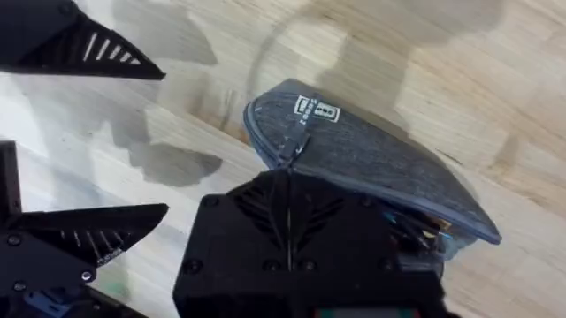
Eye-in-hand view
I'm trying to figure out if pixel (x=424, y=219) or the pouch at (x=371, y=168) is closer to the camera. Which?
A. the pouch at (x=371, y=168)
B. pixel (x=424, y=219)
A. the pouch at (x=371, y=168)
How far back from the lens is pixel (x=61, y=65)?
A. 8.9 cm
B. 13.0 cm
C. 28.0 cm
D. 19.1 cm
D. 19.1 cm
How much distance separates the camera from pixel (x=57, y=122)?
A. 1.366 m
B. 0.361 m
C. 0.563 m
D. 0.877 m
B. 0.361 m
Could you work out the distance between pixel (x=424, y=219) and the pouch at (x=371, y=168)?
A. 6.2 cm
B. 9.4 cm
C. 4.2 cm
B. 9.4 cm
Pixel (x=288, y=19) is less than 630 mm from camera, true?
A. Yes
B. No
A. Yes
